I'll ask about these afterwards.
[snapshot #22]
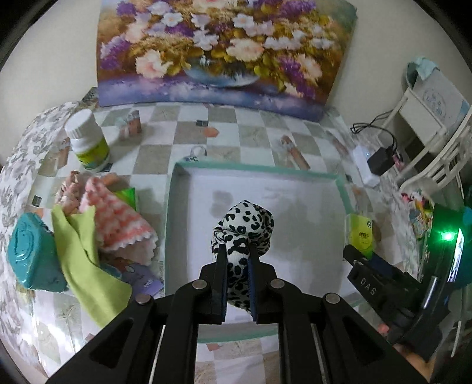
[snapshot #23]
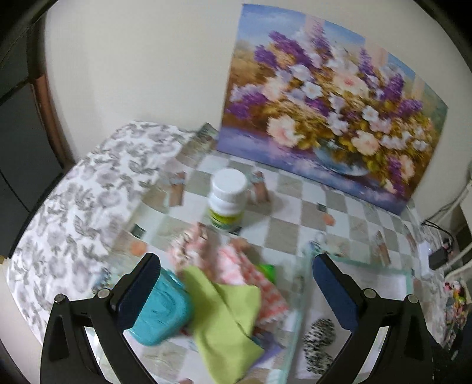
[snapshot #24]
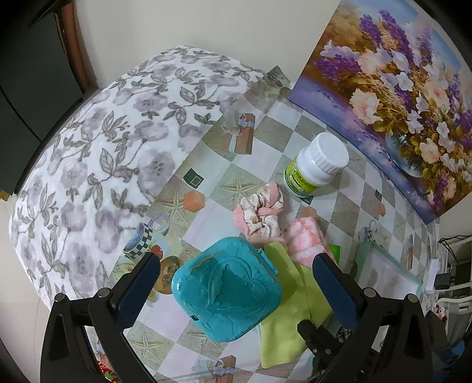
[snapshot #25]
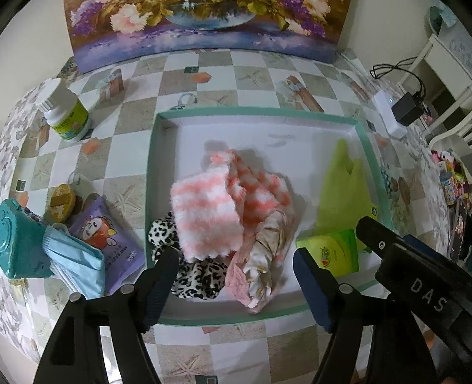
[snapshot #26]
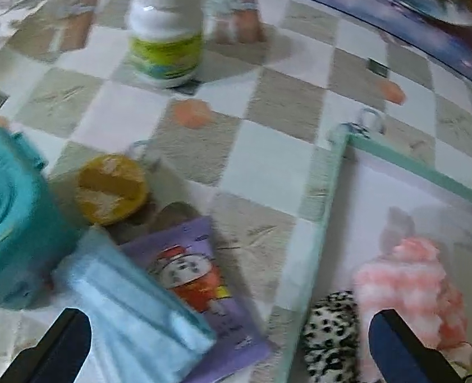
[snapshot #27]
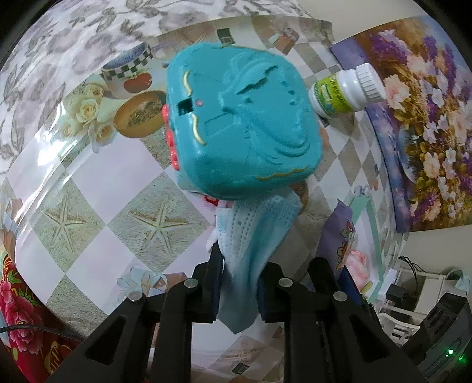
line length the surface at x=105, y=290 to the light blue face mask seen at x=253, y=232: 13.8 cm
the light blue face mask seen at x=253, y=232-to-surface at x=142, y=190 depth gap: 4.5 cm
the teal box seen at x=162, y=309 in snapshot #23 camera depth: 14.7 cm
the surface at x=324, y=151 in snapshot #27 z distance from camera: 21.7 cm
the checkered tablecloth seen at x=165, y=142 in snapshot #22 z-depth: 29.4 cm
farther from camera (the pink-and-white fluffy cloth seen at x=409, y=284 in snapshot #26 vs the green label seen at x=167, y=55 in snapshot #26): The green label
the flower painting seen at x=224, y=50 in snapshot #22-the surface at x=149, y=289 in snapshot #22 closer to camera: The surface at x=149, y=289 in snapshot #22
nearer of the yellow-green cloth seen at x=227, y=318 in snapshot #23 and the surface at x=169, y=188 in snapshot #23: The yellow-green cloth seen at x=227, y=318 in snapshot #23
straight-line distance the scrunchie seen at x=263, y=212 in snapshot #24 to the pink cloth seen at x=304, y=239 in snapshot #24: 6.2 cm
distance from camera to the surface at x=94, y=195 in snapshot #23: 32.0 cm
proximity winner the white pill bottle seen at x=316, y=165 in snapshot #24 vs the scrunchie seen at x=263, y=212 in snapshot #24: The white pill bottle
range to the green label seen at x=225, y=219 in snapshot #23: 27.4 cm
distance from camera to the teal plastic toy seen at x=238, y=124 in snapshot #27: 6.7 cm
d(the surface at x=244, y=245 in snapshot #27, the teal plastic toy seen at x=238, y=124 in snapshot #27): 5.3 cm
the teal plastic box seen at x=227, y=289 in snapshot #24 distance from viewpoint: 13.1 cm
